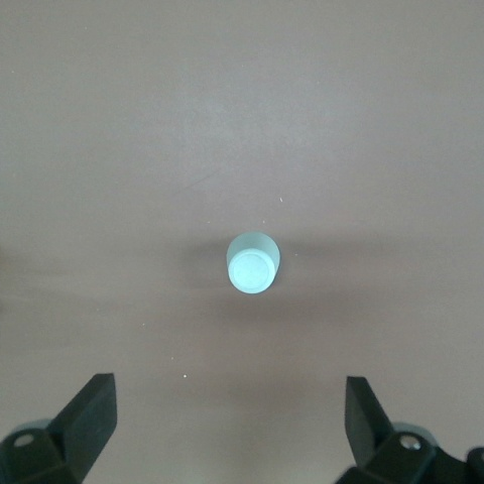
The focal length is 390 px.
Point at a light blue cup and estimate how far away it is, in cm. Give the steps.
Pixel: (252, 252)
Edge pixels: (227, 262), (278, 262)
Size in the image = 278 − 227 = 51 px
True size ≈ 6.4 cm
Distance from the camera = focal length × true size / size in the image = 390 × 6.4 / 51 = 48.9 cm
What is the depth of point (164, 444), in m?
0.603
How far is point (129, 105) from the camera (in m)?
0.519
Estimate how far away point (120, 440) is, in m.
0.602
